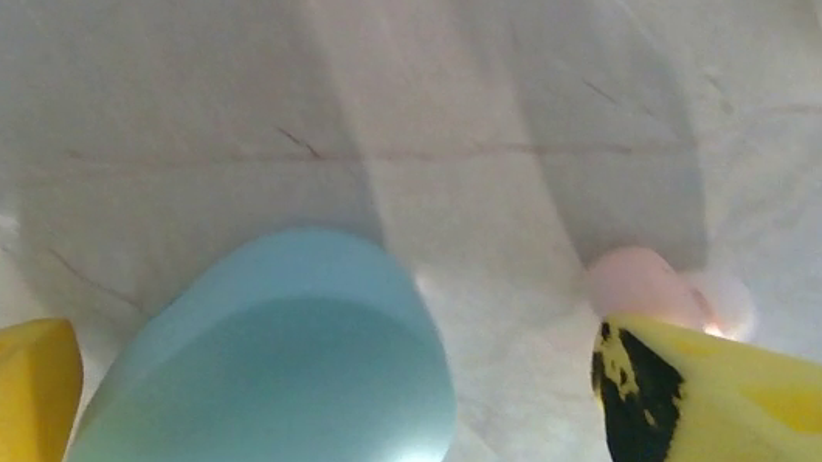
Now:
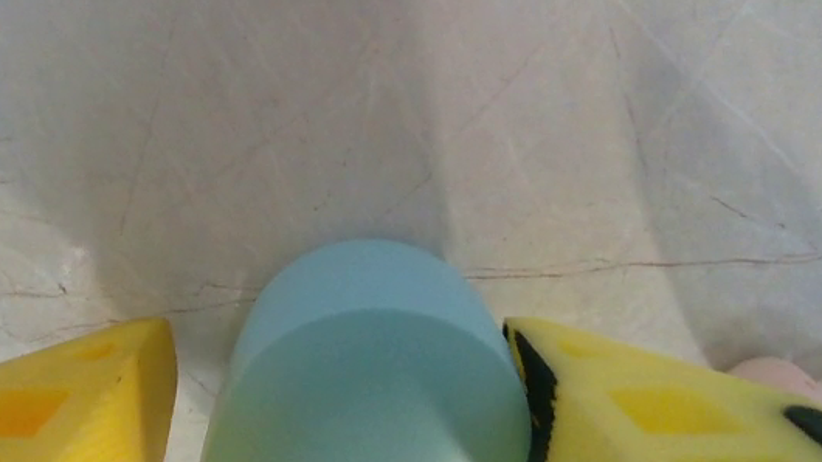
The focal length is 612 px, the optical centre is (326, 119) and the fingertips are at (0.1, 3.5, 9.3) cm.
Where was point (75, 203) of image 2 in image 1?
out of view
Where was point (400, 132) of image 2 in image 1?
out of view
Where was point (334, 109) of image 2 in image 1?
out of view
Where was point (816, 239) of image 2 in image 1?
[680, 127]
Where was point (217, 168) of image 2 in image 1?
[81, 26]
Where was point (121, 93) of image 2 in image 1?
out of view
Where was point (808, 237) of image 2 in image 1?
[673, 125]
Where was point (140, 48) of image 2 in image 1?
out of view
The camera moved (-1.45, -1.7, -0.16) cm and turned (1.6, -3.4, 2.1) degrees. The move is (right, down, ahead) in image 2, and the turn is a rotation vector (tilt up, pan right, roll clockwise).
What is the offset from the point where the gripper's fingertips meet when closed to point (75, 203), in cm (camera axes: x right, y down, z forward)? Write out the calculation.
Match in image 1: out of view, so can't triangulate
Depth by eye ≈ 9.3 cm
Right of the camera = (x - centre x) · depth / focal length = (75 - 326) · 9.3 / 612 = -3.8 cm
Down from the camera = (y - centre y) · depth / focal length = (203 - 119) · 9.3 / 612 = 1.3 cm
From the fingertips = (right, down, depth) - fingertips = (-3.8, 1.3, 9.3) - (0.1, 3.5, 9.3) = (-3.9, -2.2, 0.0) cm
Between the fingers? no
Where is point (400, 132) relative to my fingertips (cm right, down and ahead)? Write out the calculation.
Match in image 1: out of view, so can't triangulate
Depth by eye ≈ 9.0 cm
Right of the camera = (x - centre x) · depth / focal length = (400 - 326) · 9.0 / 612 = 1.1 cm
Down from the camera = (y - centre y) · depth / focal length = (132 - 119) · 9.0 / 612 = 0.2 cm
From the fingertips = (right, down, depth) - fingertips = (1.1, 0.2, 9.0) - (0.1, 3.5, 9.3) = (1.0, -3.3, -0.3) cm
Between the fingers? no
